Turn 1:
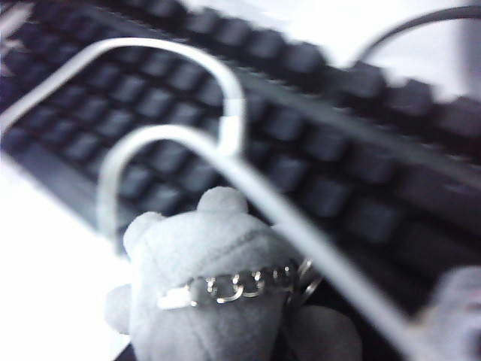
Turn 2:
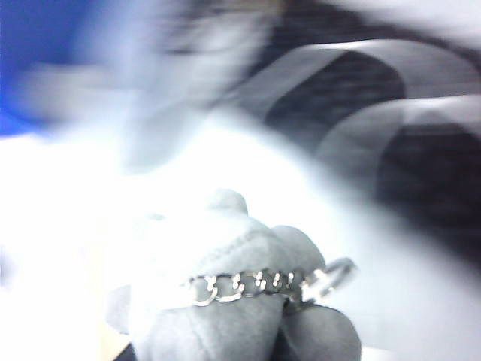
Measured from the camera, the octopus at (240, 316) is 3 inches away.
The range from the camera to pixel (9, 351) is 15 inches.
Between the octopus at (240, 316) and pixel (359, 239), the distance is 8 inches.
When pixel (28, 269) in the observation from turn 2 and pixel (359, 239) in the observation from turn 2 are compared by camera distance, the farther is pixel (28, 269) in the observation from turn 2.
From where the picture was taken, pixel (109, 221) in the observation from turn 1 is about 6 inches away.
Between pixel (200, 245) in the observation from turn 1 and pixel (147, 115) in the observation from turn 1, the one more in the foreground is pixel (200, 245) in the observation from turn 1.
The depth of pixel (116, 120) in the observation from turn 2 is 15 inches.
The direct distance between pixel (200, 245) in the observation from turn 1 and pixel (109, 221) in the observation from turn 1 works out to 4 inches.
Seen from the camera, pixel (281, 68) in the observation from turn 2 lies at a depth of 11 inches.
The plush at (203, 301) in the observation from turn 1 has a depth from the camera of 3 inches.
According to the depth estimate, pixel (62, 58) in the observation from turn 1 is 8 inches from the camera.
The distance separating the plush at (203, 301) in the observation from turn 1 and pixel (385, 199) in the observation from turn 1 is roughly 3 inches.
